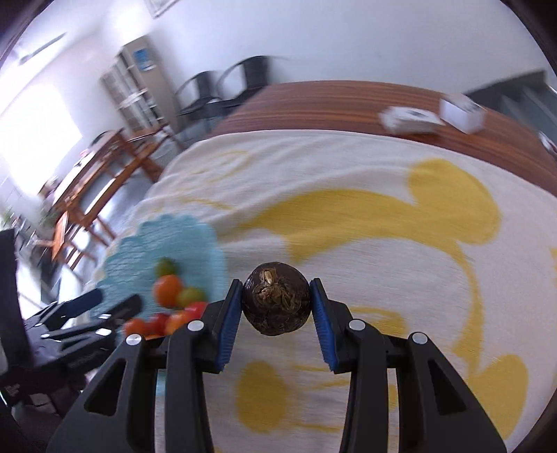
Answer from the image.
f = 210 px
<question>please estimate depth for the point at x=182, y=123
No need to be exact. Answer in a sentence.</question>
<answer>The depth is 286 cm.</answer>
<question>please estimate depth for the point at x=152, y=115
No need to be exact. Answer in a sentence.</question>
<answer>The depth is 279 cm.</answer>
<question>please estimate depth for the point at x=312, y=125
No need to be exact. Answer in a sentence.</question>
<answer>The depth is 39 cm.</answer>
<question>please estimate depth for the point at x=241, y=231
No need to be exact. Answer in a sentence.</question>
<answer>The depth is 26 cm.</answer>
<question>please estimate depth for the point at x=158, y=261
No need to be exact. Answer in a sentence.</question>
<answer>The depth is 24 cm.</answer>
